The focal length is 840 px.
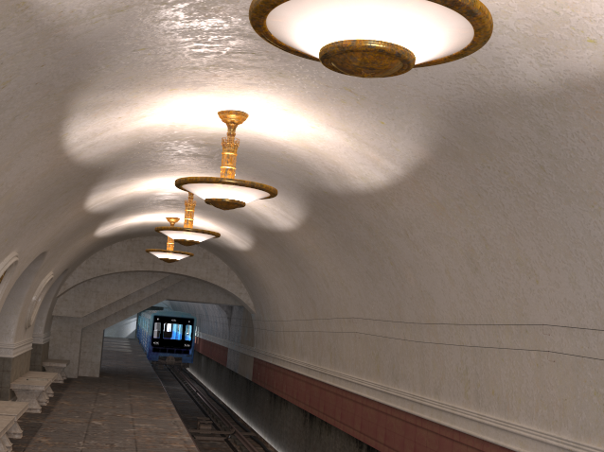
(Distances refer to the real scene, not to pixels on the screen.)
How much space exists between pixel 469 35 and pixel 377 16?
46 centimetres

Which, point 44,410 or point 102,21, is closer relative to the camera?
point 102,21

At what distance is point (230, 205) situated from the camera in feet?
26.7

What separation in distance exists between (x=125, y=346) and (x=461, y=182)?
132ft

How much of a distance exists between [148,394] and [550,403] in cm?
1432

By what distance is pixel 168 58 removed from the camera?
6.33m

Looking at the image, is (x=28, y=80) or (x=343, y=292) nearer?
(x=28, y=80)

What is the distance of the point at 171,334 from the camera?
39.5 metres

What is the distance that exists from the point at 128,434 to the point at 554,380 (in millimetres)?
8206

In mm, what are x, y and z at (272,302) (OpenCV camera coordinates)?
(-704, 1801, 19733)

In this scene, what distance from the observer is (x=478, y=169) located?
689cm

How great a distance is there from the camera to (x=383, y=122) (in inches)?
287

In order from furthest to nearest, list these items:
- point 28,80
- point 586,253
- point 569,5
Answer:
point 586,253, point 28,80, point 569,5

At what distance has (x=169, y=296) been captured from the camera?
2464 cm

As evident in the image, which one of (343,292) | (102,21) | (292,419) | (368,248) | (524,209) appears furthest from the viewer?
(292,419)

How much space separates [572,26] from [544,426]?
13.2 ft

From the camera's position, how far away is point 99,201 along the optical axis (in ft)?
42.4

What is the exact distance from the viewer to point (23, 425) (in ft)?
44.3

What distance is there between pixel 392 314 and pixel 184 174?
3.58m

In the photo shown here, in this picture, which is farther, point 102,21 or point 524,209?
point 524,209

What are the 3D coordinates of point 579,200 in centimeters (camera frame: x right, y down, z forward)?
(196, -18, 595)

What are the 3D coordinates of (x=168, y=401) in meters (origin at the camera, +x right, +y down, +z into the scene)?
(-3.03, 4.00, 18.94)

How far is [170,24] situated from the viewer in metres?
5.56
